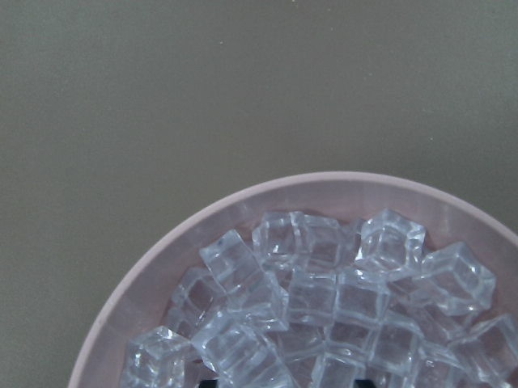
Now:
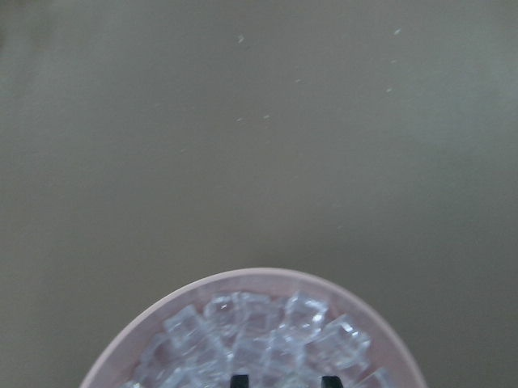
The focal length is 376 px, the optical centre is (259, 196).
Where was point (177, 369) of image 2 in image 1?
[220, 313]
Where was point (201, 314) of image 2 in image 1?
[249, 242]
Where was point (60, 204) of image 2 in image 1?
[71, 113]
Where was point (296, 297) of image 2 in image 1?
[380, 221]
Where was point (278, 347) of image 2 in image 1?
[354, 287]
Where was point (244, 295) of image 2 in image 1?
[305, 217]
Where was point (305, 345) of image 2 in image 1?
[391, 282]
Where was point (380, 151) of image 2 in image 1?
[486, 34]
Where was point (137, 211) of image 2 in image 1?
[164, 119]
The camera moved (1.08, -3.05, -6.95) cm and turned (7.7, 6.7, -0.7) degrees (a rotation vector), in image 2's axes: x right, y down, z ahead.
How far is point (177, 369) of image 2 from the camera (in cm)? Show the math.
Match in image 1: (220, 313)
Lens distortion: small
Without the rotation = (220, 313) rotated by (-7.7, -6.7, 0.7) degrees = (169, 374)
Parallax in x = 169 - 177 = -8 px, too small to triangulate
Estimated depth ≈ 23.4 cm
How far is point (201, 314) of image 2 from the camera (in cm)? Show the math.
Match in image 1: (249, 242)
Lens distortion: small
Without the rotation = (249, 242) rotated by (-7.7, -6.7, 0.7) degrees = (203, 295)
Parallax in y = 295 - 314 = -19 px
Pixels from centre = 295 - 196 = 99 px
Depth = (focal length × move down - pixels from centre × move ahead) / parallax = (376 × (-3.05) - 99 × (-6.95)) / (-19) = (-1146.8 - (-688.05)) / (-19) = -458.75 / (-19) = 24.1 cm
